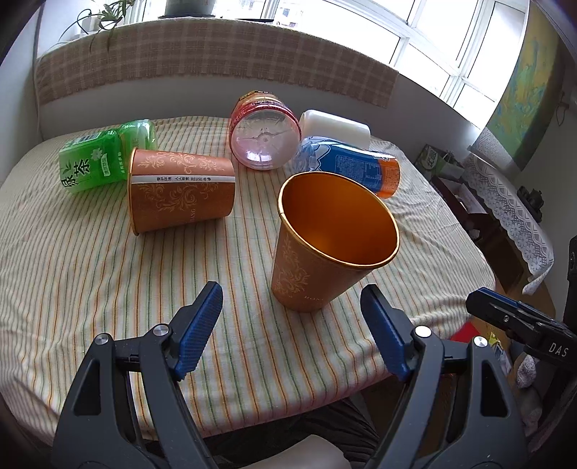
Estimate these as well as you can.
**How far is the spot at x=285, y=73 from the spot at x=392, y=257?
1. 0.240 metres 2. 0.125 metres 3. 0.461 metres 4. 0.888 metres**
3

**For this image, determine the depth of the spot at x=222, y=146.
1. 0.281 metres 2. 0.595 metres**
1

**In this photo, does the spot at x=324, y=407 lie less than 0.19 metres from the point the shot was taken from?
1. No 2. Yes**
1

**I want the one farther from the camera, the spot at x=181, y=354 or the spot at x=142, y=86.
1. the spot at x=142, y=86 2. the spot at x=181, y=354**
1

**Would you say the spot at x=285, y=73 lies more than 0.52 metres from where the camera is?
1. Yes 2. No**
2

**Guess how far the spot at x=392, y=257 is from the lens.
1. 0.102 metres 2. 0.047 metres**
1

